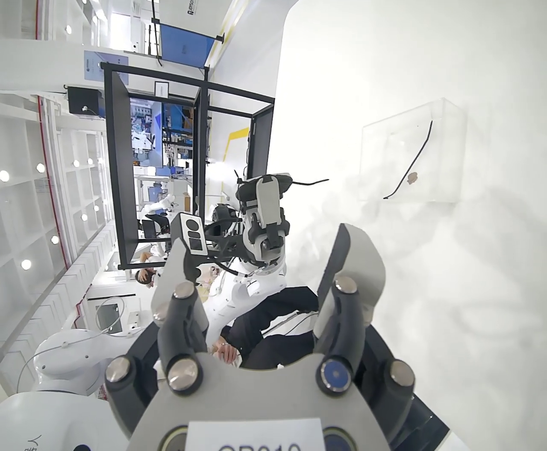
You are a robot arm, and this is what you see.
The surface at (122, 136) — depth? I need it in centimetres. The surface at (122, 136) sits about 79.1 cm away.
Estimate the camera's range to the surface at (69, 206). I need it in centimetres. About 326.7 cm.
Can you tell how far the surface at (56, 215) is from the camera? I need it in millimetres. Somewhere near 3119 mm.
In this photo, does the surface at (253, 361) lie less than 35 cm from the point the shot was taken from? nope
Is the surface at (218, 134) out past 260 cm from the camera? yep
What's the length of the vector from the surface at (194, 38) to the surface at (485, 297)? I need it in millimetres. That's roughly 3623 mm.
